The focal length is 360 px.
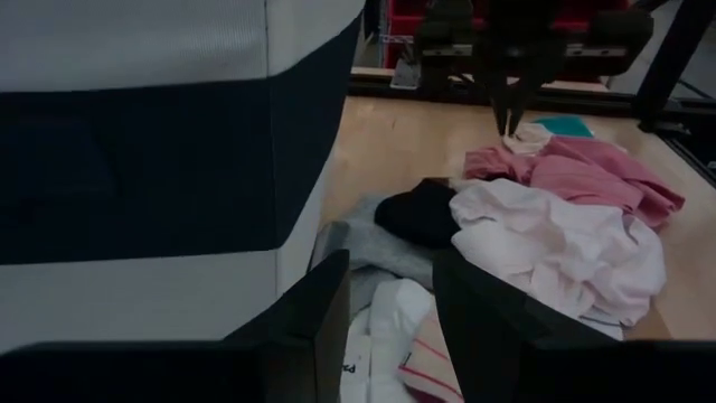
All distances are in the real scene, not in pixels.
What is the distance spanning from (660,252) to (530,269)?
0.14 meters

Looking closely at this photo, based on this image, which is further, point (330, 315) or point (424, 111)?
point (424, 111)

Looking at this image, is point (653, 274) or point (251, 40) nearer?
point (251, 40)

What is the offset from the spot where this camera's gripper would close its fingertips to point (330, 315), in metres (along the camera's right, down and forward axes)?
(-0.016, 0.002, -0.039)

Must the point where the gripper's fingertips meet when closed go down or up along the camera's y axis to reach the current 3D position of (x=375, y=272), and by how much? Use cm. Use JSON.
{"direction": "down", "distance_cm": 3.8}

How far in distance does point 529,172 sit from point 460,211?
147 millimetres

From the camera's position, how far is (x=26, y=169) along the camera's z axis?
0.10 metres

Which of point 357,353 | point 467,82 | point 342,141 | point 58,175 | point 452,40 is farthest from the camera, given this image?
point 467,82

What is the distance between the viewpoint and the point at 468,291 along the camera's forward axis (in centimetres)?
8.0

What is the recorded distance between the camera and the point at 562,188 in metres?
0.38

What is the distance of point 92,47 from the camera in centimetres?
8.3

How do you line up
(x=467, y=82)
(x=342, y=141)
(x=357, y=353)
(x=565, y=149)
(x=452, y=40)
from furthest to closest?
(x=467, y=82), (x=342, y=141), (x=565, y=149), (x=452, y=40), (x=357, y=353)

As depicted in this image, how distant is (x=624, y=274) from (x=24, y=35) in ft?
1.22

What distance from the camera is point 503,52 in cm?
29.9

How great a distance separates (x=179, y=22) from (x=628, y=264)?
363mm

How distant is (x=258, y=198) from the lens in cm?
11.5

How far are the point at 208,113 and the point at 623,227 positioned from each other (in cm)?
37.4

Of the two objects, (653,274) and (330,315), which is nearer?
(330,315)

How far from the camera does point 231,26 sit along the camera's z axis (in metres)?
0.09

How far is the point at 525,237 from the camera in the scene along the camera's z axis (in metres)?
0.30

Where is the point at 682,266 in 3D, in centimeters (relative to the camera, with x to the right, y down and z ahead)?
(30.4, 5.8, 33.8)

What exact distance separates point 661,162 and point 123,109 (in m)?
0.63

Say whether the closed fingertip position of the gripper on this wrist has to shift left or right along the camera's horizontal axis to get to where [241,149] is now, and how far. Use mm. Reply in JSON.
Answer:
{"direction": "left", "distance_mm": 45}

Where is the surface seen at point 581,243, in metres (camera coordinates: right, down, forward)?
(0.168, 0.029, 0.274)

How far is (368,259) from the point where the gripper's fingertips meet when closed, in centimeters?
20.4

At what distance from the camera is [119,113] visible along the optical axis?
0.09 metres

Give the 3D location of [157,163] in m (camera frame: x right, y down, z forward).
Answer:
(-0.058, -0.012, 0.102)
